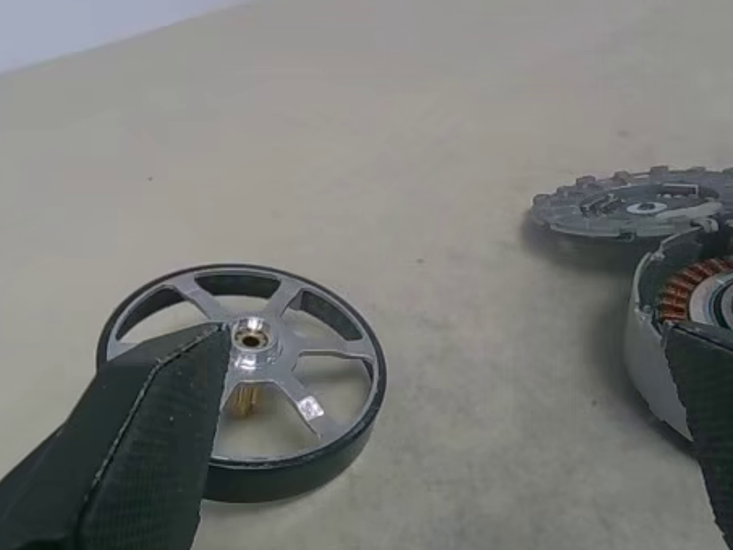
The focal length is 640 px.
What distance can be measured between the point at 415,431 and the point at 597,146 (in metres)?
0.230

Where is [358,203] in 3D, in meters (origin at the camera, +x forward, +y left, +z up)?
(0.322, 0.004, 0.036)

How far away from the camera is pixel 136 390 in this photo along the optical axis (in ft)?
0.232

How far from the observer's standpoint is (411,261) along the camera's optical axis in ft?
0.911

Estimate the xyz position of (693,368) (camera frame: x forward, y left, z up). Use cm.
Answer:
(9.2, -4.8, -1.4)

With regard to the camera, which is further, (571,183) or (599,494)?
(571,183)

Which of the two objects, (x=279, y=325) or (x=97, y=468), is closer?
(x=97, y=468)

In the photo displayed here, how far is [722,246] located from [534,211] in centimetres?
7.8

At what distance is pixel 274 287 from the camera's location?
228 millimetres

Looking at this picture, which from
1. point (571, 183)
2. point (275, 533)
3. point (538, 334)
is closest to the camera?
point (275, 533)

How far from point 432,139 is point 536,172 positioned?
70mm

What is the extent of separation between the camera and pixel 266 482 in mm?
174

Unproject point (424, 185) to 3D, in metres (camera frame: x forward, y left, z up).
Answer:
(0.334, -0.031, 0.047)

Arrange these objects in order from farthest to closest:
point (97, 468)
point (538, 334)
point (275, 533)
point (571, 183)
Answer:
1. point (571, 183)
2. point (538, 334)
3. point (275, 533)
4. point (97, 468)

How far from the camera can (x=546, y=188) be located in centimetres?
32.2

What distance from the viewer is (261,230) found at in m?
0.308

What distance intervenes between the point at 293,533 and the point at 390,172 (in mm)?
216

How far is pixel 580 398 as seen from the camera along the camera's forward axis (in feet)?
0.682

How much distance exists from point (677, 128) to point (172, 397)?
37.1 cm

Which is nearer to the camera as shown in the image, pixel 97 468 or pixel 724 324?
pixel 97 468

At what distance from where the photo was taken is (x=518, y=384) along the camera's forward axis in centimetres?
21.5

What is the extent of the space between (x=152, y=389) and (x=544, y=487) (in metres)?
0.141

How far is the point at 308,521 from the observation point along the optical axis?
177mm
